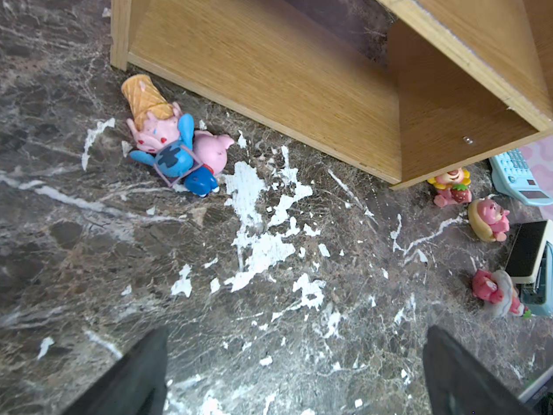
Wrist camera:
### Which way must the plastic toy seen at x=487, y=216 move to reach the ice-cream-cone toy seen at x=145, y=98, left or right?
left

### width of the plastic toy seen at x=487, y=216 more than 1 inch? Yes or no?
yes

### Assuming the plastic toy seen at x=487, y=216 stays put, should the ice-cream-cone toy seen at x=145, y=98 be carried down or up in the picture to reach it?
down

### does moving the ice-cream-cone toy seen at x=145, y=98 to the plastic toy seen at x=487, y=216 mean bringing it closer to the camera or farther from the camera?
farther

